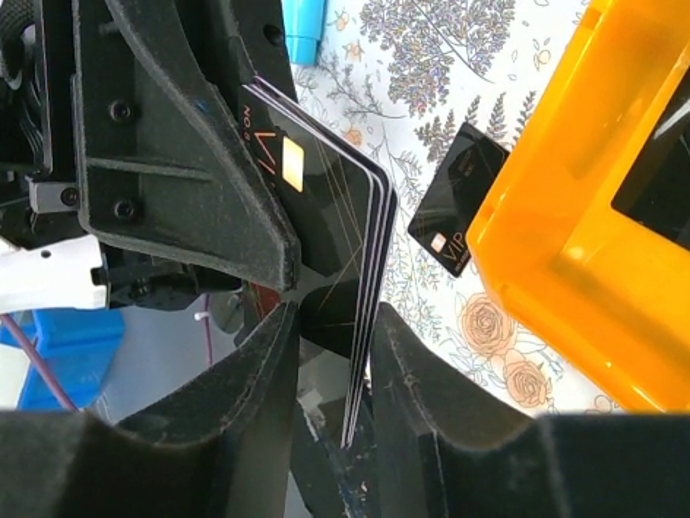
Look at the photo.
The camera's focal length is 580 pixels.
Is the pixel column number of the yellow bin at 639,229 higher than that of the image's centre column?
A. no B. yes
B
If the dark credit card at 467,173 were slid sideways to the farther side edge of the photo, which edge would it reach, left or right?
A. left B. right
A
